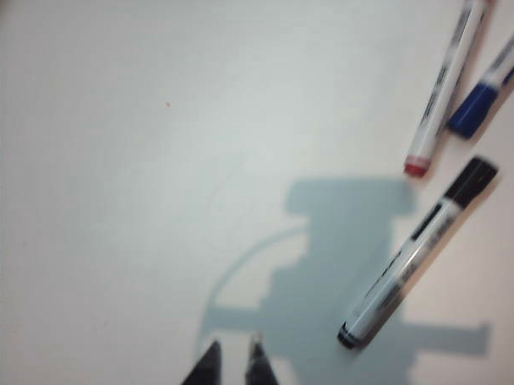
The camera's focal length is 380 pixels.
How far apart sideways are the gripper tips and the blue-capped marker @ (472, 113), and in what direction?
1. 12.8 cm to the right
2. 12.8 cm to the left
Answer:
1
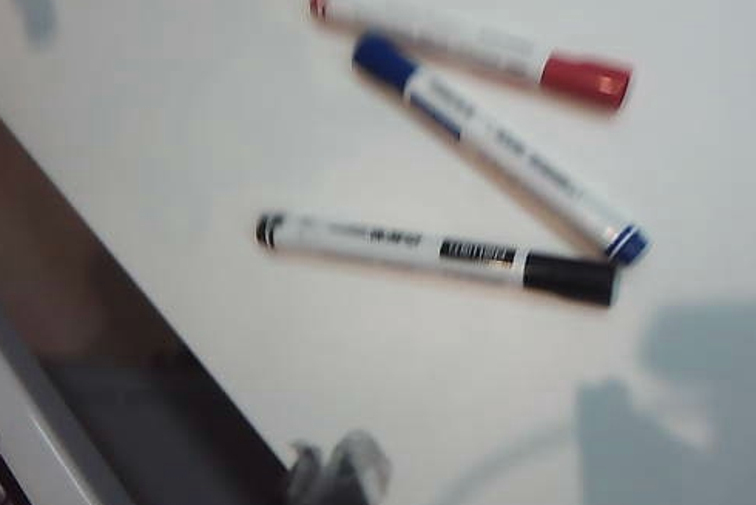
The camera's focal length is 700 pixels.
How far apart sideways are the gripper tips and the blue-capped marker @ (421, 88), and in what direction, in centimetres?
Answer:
1.6 cm to the right
